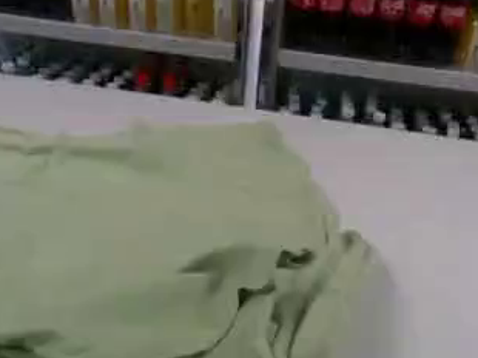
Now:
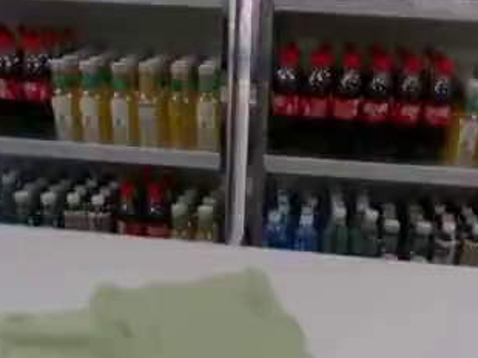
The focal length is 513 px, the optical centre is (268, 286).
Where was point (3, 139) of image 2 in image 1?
[20, 17]
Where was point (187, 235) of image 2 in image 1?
hidden
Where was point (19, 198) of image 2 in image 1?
hidden
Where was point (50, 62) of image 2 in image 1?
out of view
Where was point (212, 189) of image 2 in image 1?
[224, 84]
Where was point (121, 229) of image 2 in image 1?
hidden
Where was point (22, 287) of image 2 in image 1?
[63, 122]
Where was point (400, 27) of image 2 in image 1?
out of view
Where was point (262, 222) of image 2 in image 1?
hidden
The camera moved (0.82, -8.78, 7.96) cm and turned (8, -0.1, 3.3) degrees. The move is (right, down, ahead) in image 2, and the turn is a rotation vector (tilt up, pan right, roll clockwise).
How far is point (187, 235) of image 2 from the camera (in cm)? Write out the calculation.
In image 1: hidden, so can't triangulate
Estimated depth: about 136.9 cm
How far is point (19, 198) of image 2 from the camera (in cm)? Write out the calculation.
In image 1: hidden, so can't triangulate
Estimated depth: about 136.0 cm
